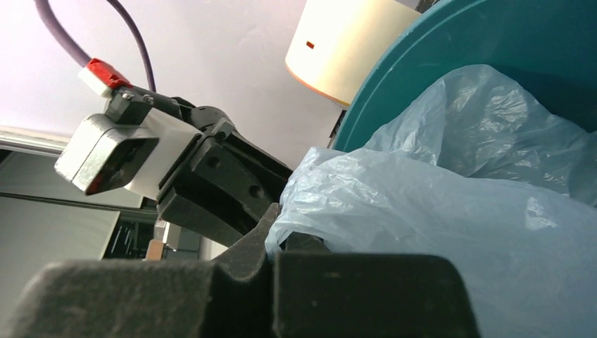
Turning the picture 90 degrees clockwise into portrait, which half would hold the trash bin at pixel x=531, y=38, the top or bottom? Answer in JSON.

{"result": "bottom"}

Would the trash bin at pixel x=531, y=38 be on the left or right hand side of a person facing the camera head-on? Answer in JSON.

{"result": "left"}

